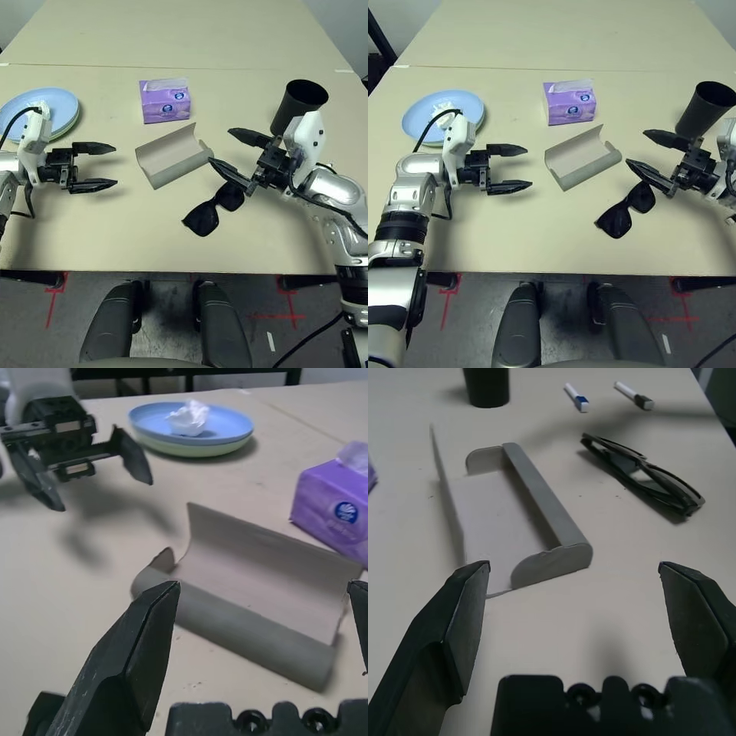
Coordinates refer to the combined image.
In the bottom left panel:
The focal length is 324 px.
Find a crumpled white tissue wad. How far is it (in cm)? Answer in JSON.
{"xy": [187, 417], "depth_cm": 47.5}
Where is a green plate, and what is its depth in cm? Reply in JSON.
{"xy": [211, 448], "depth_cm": 44.0}
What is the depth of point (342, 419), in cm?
70.1
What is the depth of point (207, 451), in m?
0.442
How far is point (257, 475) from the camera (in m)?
0.453
